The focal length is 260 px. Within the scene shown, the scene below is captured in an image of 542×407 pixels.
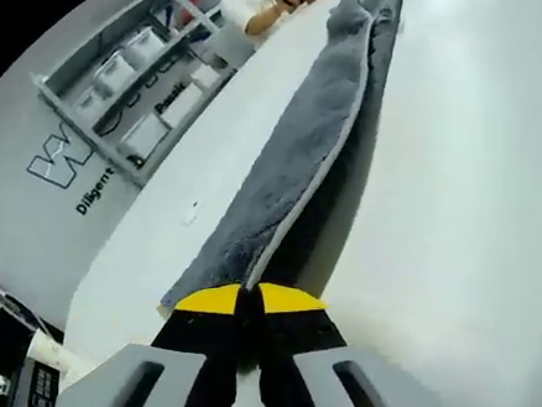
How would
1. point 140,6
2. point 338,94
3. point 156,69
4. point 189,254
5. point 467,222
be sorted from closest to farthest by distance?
1. point 467,222
2. point 338,94
3. point 189,254
4. point 140,6
5. point 156,69

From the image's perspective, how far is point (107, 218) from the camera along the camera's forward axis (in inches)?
84.72

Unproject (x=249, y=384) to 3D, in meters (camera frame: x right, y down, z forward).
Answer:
(-0.009, 0.106, 0.126)

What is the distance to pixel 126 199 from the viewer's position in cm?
226.2

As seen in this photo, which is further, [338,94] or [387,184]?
[338,94]

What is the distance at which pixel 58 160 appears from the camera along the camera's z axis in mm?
1828

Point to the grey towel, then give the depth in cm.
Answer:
[309,151], 20.1 cm

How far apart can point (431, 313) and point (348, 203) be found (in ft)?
0.306

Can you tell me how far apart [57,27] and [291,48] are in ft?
9.553

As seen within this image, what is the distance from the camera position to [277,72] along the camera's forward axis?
52.8cm

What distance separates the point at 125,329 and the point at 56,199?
2.374 m

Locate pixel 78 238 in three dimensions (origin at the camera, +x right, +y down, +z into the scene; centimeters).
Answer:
(-177.8, 39.1, 196.6)

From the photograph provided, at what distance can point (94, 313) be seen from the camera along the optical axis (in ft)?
1.314

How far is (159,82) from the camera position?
240.2 cm

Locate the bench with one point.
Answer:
(489, 183)

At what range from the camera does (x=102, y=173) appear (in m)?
2.105

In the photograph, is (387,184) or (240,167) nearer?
(387,184)

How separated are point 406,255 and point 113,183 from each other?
8.504ft

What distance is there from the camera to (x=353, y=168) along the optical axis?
183 mm
